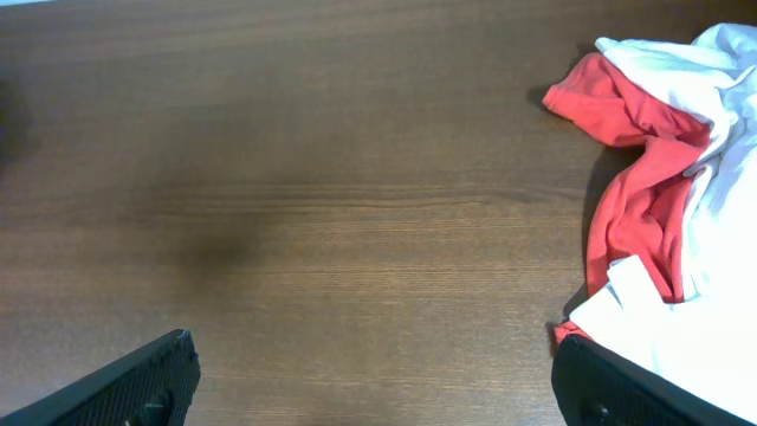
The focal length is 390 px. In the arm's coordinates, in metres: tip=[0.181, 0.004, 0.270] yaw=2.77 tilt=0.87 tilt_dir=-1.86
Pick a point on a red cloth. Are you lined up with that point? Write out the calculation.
Red cloth: pixel (597, 99)
Spot straight below the gripper: (407, 379)
Error right in the image ≈ 0.219 m
Error up in the image ≈ 0.283 m
Image right, in the arm's axes = (cos(yaw), sin(yaw)) = (cos(2.77), sin(2.77)) = (-0.932, 0.363)
Image up, in the arm's axes = (-sin(yaw), cos(yaw)) = (-0.363, -0.932)
Move = error right × image right + error up × image up = 0.219 × (-0.932, 0.363) + 0.283 × (-0.363, -0.932) = (-0.307, -0.184) m
Target = tip + move = (0.181, 0.004) + (-0.307, -0.184) = (-0.126, -0.180) m
Length of the move = √((-0.307)² + (-0.184)²) = 0.358 m
Lined up (within 0.02 m)? 0.358 ≥ 0.02, so no
